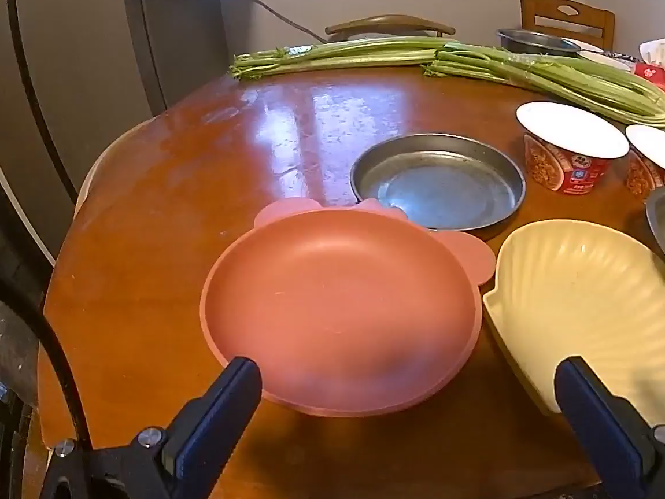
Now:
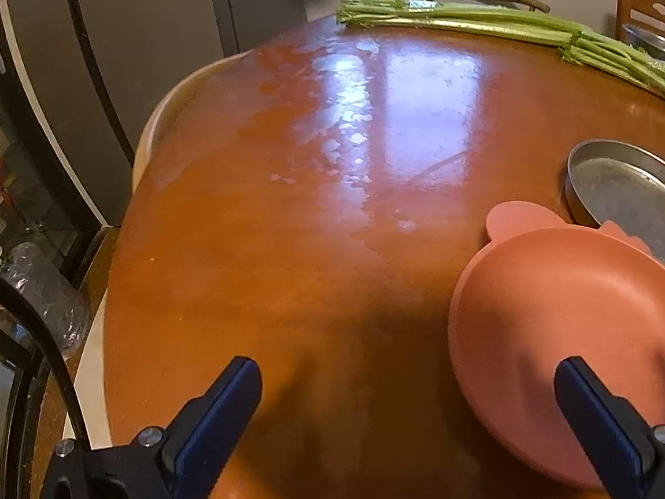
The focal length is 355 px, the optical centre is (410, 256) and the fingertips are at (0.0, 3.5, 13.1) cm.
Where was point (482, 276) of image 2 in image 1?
[230, 264]
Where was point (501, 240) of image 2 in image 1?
[251, 233]
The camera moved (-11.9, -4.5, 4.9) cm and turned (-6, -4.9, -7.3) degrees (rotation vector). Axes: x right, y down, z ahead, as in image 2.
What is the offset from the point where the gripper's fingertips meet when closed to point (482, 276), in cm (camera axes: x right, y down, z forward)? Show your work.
Match in image 1: (230, 264)
Lens distortion: too large to triangulate
Estimated depth ≈ 16.2 cm
Right of the camera = (x - centre x) * depth / focal length = (482 - 410) * 16.2 / 355 = 3.3 cm
Down from the camera = (y - centre y) * depth / focal length = (276 - 256) * 16.2 / 355 = 0.9 cm
From the fingertips = (right, down, depth) - fingertips = (3.3, 0.9, 16.2) - (0.0, 3.5, 13.1) = (3.3, -2.6, 3.1) cm
Would the fingertips close on that exact spot? no
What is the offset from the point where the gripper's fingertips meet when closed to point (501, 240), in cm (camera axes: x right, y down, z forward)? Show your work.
Match in image 1: (251, 233)
Lens distortion: small
Corrected for the turn = (251, 233) rotated by (6, 4.9, 7.3) degrees = (290, 179)
Disparity in x = 290 - 501 = -211 px
Pixels from centre = 290 - 410 = -120 px
Depth = (focal length * move right - pixels from centre * move ahead) / disparity = (355 * (-11.9) - (-120) * 4.9) / (-211) = (-4224.5 - (-588)) / (-211) = -3636.5 / (-211) = 17.2 cm
Right of the camera = (x - centre x) * depth / focal length = (501 - 410) * 17.2 / 355 = 4.4 cm
Down from the camera = (y - centre y) * depth / focal length = (240 - 256) * 17.2 / 355 = -0.8 cm
From the fingertips = (right, down, depth) - fingertips = (4.4, -0.8, 17.2) - (0.0, 3.5, 13.1) = (4.4, -4.3, 4.1) cm
Would the fingertips close on that exact spot? no
